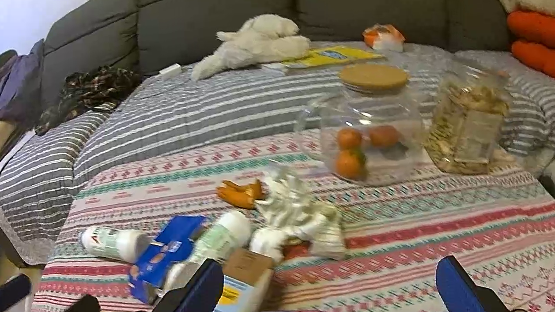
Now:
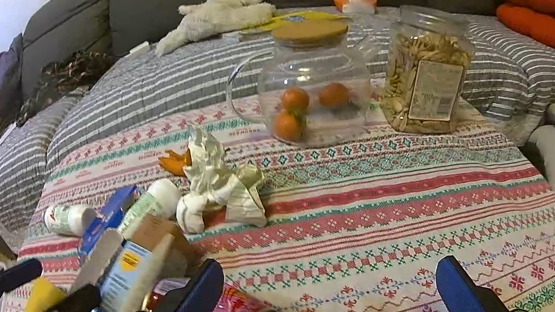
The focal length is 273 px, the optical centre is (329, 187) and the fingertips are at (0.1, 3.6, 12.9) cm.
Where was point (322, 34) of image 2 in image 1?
[388, 83]
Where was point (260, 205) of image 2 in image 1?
[342, 241]
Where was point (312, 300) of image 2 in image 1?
out of view
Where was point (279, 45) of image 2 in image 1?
[346, 88]
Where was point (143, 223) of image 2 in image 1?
[230, 257]
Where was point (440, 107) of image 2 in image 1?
[481, 151]
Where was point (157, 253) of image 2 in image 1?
[258, 287]
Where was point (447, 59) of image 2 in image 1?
[490, 109]
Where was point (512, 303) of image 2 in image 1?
out of view
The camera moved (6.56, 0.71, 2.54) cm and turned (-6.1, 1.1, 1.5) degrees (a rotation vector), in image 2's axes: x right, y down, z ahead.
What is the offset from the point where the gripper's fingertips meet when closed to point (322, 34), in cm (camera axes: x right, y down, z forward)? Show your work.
Match in image 1: (388, 83)
Lens distortion: too large to triangulate
Depth by eye ≈ 24.2 cm
Right of the camera ≈ -0.7 cm
Down from the camera ≈ -15.3 cm
Offset = (right, down, depth) − fingertips = (-0.7, -15.3, 24.2) − (0.1, 3.6, 12.9) = (-0.8, -18.9, 11.3) cm
Is that point where the fingertips would close? no
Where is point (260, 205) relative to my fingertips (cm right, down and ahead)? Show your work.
Match in image 1: (342, 241)
Lens distortion: small
With the camera's turn undone = (342, 241) rotated by (6.1, -1.1, -1.5) degrees = (338, 211)
Parallax in x = 338 − 260 = 78 px
Pixels from centre = 338 − 329 = 9 px
Depth = (focal length × move right − pixels from centre × move ahead) ÷ parallax = (273 × 6.56 − 9 × 2.54) ÷ 78 = (1790.88 − 22.86) ÷ 78 = 1768.02 ÷ 78 = 22.7 cm
Right of the camera ≈ -5.9 cm
Down from the camera ≈ 1.6 cm
Offset = (right, down, depth) − fingertips = (-5.9, 1.6, 22.7) − (0.1, 3.6, 12.9) = (-6.0, -2.0, 9.8) cm
Is that point where the fingertips would close? no
